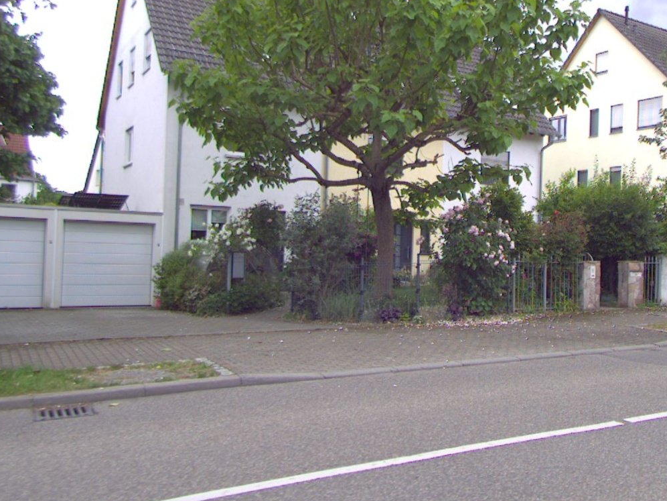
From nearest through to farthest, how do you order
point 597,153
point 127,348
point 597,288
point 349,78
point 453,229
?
point 127,348, point 349,78, point 453,229, point 597,288, point 597,153

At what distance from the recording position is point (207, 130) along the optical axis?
16.5 m

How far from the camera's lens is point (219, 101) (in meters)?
13.3

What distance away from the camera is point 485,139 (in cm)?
1250

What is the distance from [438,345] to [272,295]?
7.41 m

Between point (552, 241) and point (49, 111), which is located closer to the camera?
point (49, 111)

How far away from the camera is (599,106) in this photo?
98.2ft

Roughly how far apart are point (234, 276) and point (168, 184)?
17.0ft

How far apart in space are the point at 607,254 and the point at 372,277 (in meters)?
6.44

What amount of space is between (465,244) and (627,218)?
5.77m

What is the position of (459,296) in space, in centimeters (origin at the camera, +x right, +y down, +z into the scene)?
(250, 88, 1290)

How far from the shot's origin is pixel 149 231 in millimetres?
19011

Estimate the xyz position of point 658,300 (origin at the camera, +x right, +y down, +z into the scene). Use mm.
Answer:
(7820, 1154, 15424)

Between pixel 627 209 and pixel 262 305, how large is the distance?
907cm

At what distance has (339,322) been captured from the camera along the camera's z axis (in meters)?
11.2

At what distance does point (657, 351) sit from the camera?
29.6 feet

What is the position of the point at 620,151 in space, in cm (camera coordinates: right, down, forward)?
(1292, -428, 2884)

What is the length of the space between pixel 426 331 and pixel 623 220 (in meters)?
7.94

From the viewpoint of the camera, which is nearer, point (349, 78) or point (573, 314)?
point (349, 78)

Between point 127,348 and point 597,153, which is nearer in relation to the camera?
point 127,348

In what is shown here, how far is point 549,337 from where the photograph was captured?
33.3ft

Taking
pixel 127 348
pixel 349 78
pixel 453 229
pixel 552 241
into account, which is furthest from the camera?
pixel 552 241

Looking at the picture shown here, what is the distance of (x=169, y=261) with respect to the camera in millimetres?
17551
